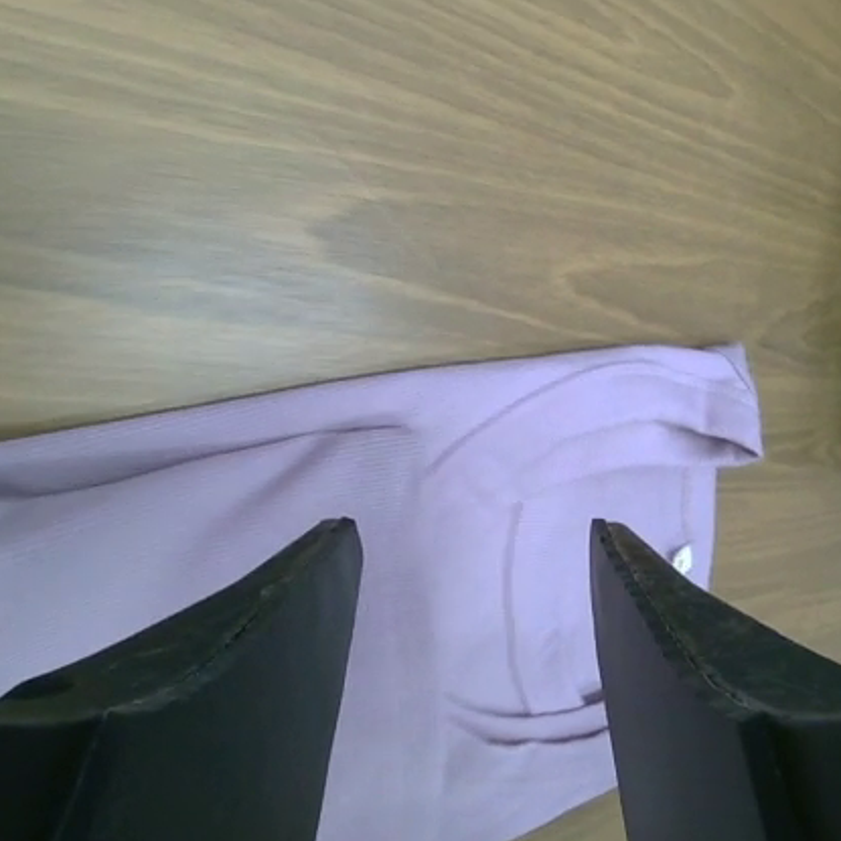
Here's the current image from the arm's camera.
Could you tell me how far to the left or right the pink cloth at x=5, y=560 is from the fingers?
Probably 12 cm to the left.
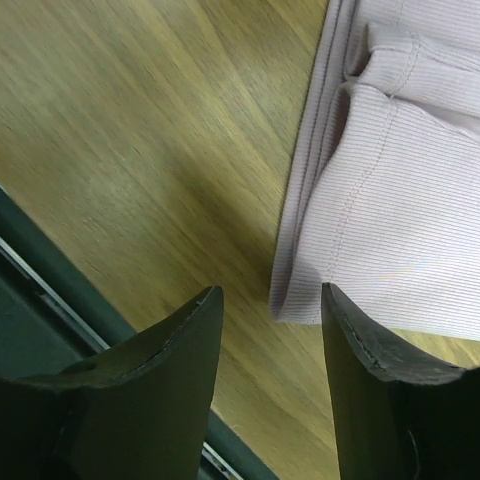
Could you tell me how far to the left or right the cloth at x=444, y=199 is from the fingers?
Probably 7 cm to the right.
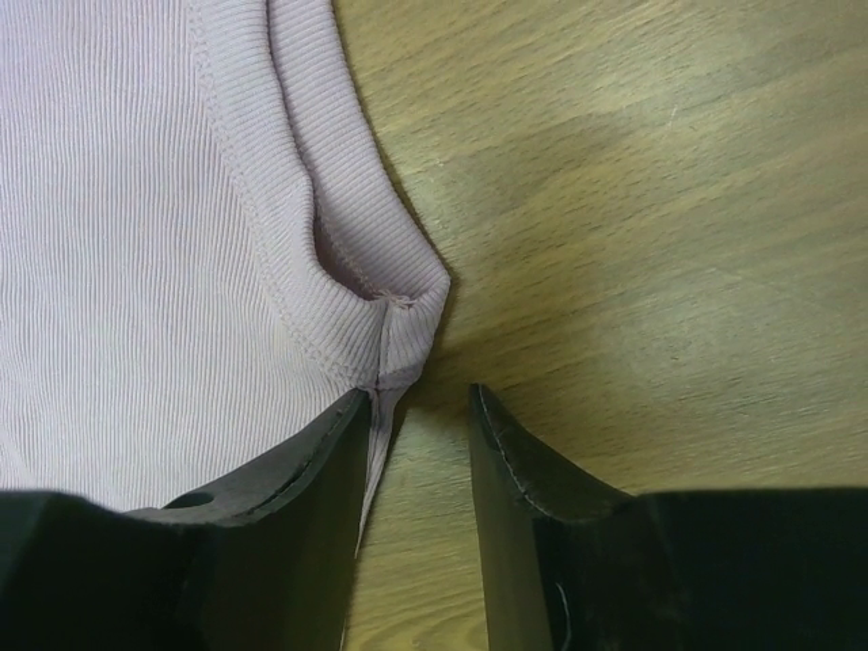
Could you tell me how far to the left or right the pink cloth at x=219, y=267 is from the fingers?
Probably 6 cm to the left.
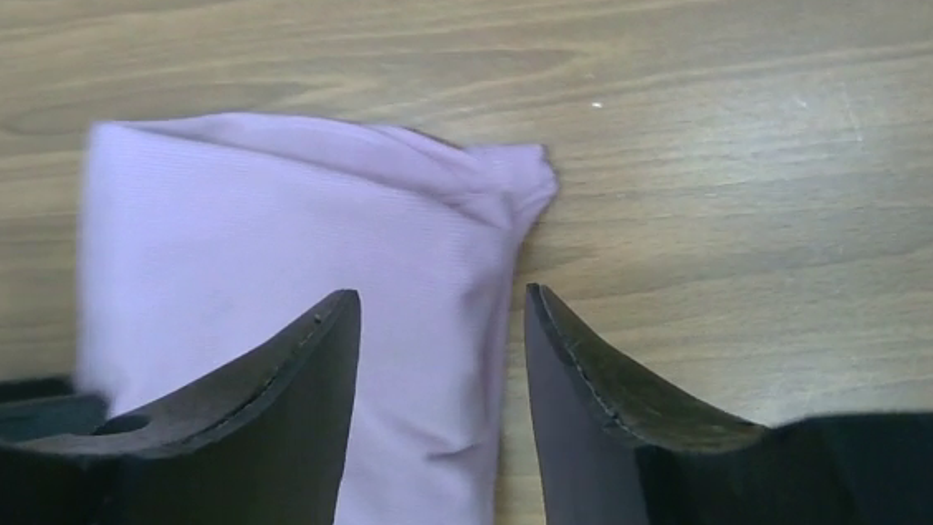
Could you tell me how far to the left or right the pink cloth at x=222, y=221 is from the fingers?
Probably 9 cm to the left.
